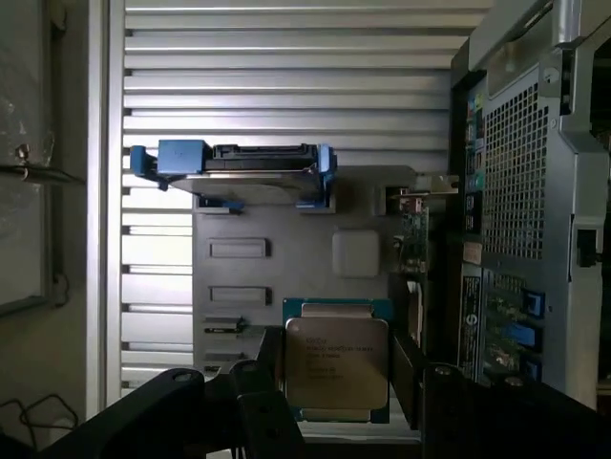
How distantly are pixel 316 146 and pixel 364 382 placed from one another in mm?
134

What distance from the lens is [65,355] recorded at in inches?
48.26

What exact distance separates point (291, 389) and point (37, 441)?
1.553 meters

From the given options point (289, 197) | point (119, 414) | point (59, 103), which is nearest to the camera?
point (119, 414)

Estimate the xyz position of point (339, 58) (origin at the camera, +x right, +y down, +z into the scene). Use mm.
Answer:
(34, -172, 368)

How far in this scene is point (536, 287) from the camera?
8.95 inches

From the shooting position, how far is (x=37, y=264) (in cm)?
113.4

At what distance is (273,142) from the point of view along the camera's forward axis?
1.225 feet

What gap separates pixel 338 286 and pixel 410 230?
9.2 centimetres

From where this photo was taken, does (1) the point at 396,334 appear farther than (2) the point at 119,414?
Yes

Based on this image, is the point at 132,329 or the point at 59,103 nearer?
the point at 132,329

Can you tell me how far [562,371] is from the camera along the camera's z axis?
0.200 m

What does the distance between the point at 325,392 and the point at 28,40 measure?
145.1cm

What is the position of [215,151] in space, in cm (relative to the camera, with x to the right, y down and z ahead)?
(-5.3, -4.9, 22.1)

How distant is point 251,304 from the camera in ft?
1.199

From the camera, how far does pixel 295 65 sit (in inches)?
14.59

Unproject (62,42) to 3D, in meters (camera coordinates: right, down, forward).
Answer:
(-0.785, -0.620, 1.204)

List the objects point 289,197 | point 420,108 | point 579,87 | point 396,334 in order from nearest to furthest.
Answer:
1. point 396,334
2. point 579,87
3. point 289,197
4. point 420,108

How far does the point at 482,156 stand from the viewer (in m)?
0.311

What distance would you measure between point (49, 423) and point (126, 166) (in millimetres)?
1294

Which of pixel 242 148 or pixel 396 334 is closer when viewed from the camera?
pixel 396 334

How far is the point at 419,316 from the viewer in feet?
0.948

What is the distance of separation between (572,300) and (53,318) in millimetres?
1433
